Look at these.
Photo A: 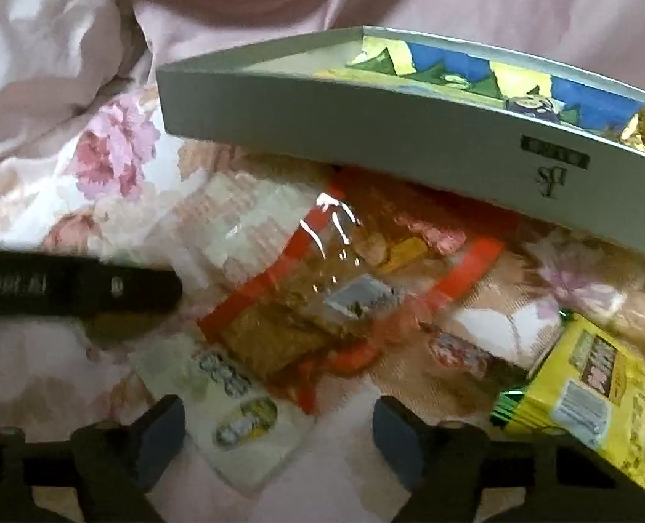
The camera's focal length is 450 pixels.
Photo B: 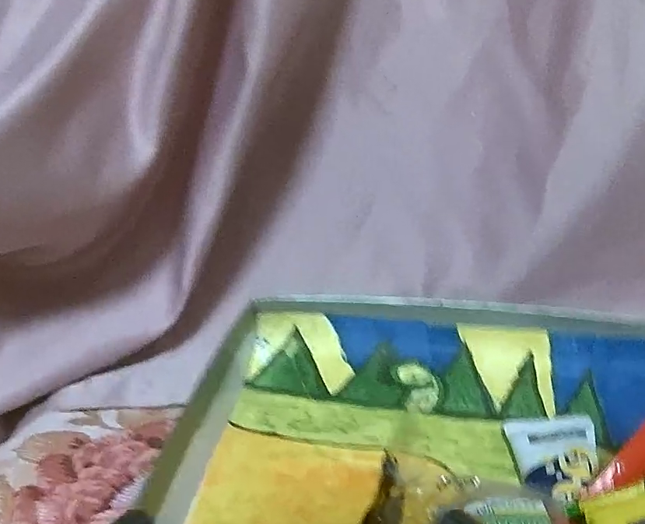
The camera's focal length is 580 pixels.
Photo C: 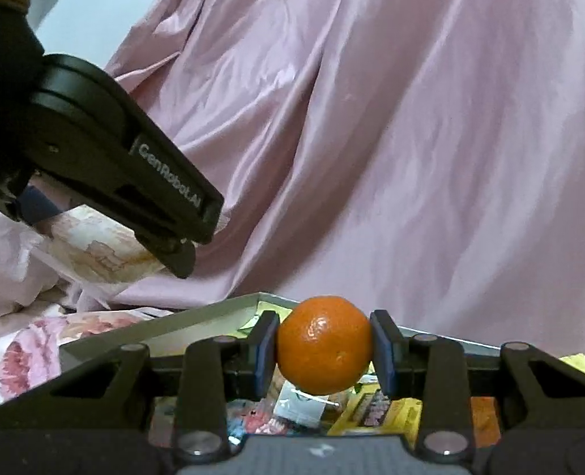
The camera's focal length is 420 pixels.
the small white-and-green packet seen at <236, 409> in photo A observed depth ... 16.1 centimeters
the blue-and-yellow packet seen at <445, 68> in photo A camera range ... 35.4 centimeters
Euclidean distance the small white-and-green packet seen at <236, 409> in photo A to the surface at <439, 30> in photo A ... 46.1 centimeters
